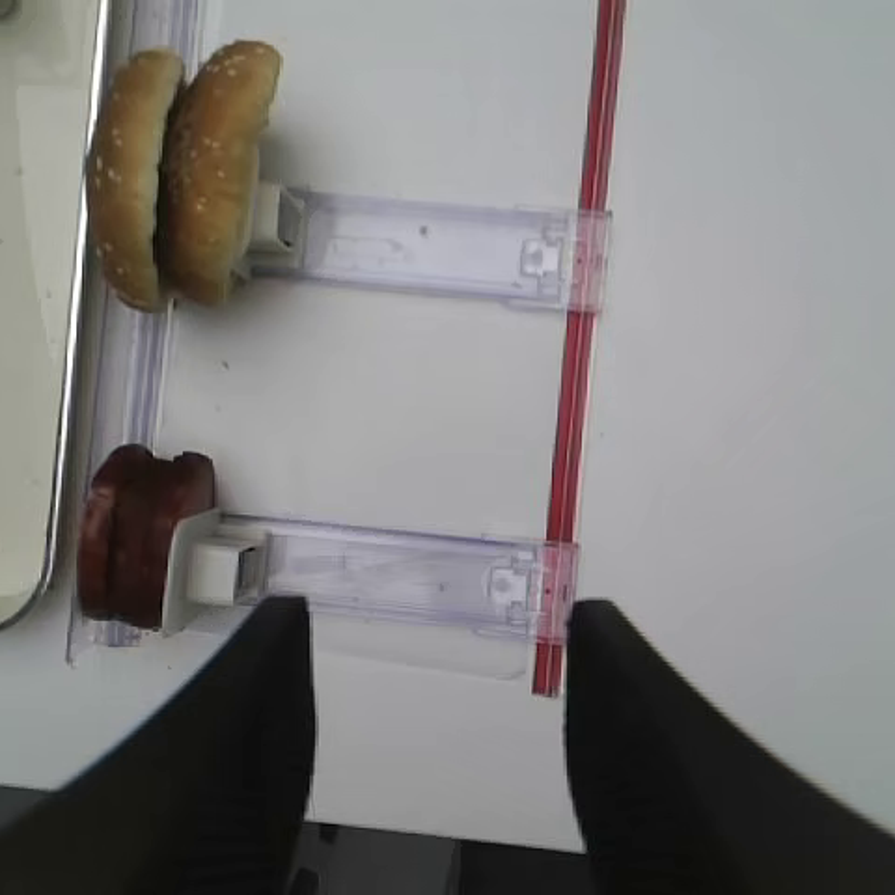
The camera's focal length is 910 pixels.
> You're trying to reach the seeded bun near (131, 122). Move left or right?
left
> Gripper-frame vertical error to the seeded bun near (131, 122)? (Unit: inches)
up 2.2 inches
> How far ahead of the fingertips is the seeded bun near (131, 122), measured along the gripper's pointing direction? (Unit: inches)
approximately 6.9 inches
